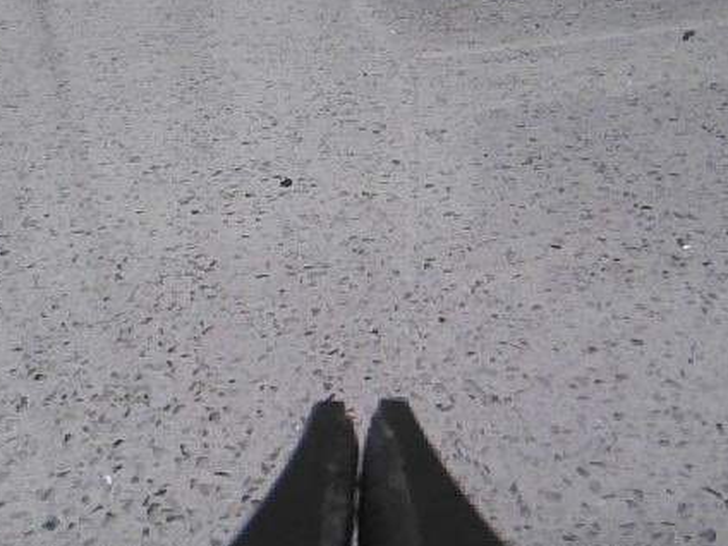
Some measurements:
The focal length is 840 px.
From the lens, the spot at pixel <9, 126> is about 30.1 centimetres away.
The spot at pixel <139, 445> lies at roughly 18.1 centimetres from the camera.
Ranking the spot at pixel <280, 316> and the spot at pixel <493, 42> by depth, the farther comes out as the spot at pixel <493, 42>.
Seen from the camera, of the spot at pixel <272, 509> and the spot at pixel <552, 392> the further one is the spot at pixel <552, 392>.
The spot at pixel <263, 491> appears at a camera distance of 17.0 centimetres.
